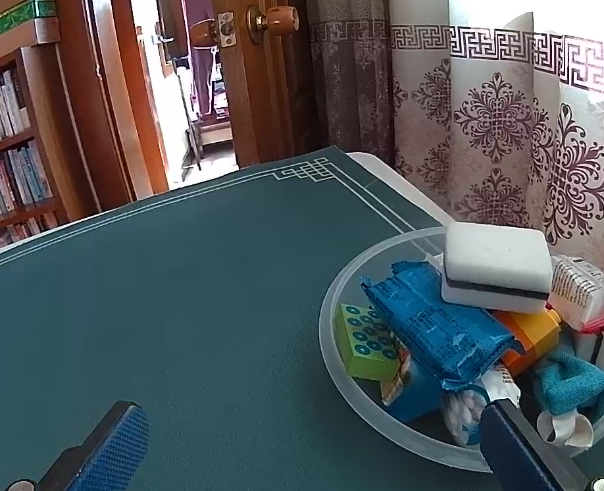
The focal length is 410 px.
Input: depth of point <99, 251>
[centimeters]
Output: ~44.4 centimeters.
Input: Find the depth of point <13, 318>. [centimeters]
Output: ~35.6 centimeters.
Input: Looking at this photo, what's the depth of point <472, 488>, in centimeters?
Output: ~18.1 centimeters.
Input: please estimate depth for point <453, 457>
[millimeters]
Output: ~169 millimeters.
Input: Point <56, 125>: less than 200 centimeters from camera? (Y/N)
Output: Y.
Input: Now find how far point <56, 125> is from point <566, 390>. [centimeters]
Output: ~140.9 centimeters.
